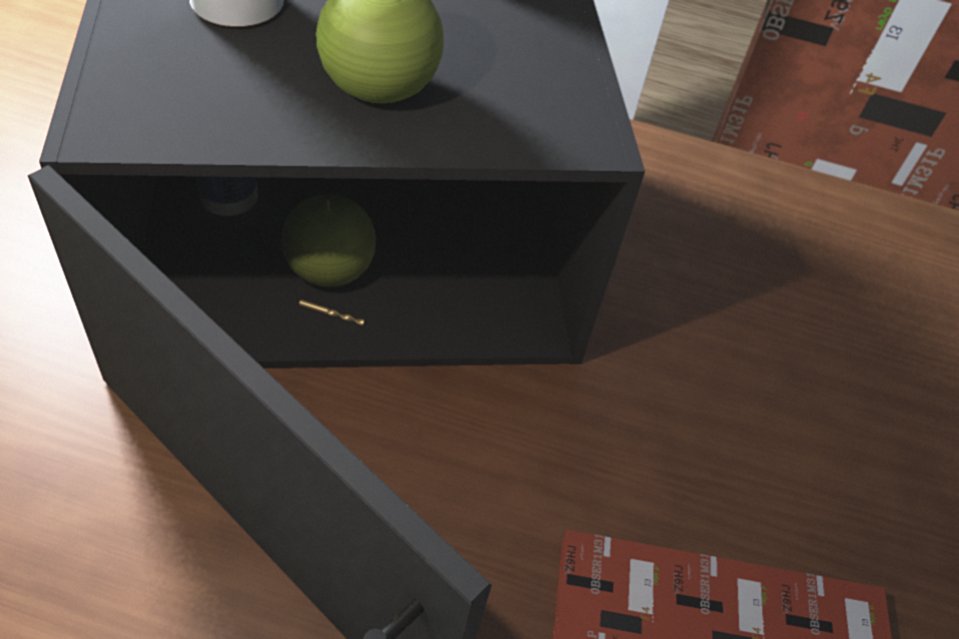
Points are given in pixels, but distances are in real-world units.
Query: How far is the spot at (x=928, y=8) from the spot at (x=283, y=202)? Use a full sentence.
Result: A string stretched from the spot at (x=928, y=8) to the spot at (x=283, y=202) would measure 47.2 inches.
Query: How far is the spot at (x=686, y=252) from the spot at (x=703, y=601)? Use a full sentence.
Result: A string stretched from the spot at (x=686, y=252) to the spot at (x=703, y=601) would measure 13.8 inches.
Query: How far is the spot at (x=34, y=339) from the spot at (x=275, y=32)? Use a full sentence.
Result: A string stretched from the spot at (x=34, y=339) to the spot at (x=275, y=32) would measure 12.3 inches.
Query: How far is the spot at (x=686, y=252) from where the picture was taken? Use a full sentence.
Result: The spot at (x=686, y=252) is at a depth of 34.2 inches.
Query: distance from camera to the spot at (x=176, y=149)? Use a full sentence.
Result: The spot at (x=176, y=149) sits 22.4 inches from the camera.
Query: Quick one: the spot at (x=283, y=202) or the spot at (x=34, y=339), which is farther out from the camera? Use a full sentence.
Result: Comparing the spot at (x=34, y=339) with the spot at (x=283, y=202), the object at greater depth is the spot at (x=283, y=202).
Query: How far off is the spot at (x=928, y=8) from whoever took this picture? Use a full sentence.
Result: The distance from the camera to the spot at (x=928, y=8) is 59.1 inches.
